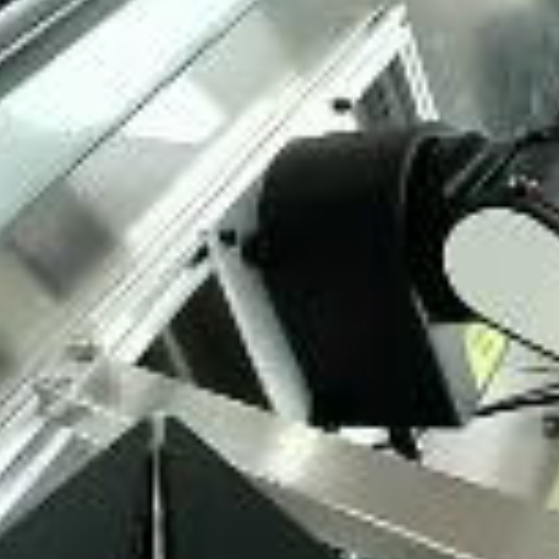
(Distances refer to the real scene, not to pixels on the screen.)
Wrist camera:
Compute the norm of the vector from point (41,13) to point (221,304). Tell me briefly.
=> My estimate is 15 cm.
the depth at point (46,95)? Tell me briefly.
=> It's about 51 cm away.
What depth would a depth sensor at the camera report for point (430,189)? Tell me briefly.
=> Around 57 cm.
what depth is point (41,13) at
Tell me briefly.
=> Point (41,13) sits about 53 cm away.
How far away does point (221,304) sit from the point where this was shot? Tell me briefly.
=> Approximately 58 cm.
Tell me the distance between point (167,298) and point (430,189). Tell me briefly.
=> approx 12 cm
